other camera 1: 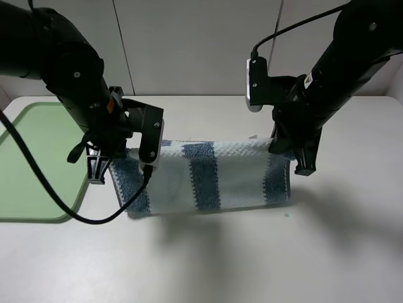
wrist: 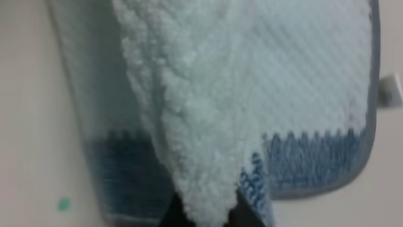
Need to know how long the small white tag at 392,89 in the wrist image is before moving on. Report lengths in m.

0.019 m.

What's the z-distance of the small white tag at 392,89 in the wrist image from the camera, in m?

0.246 m.

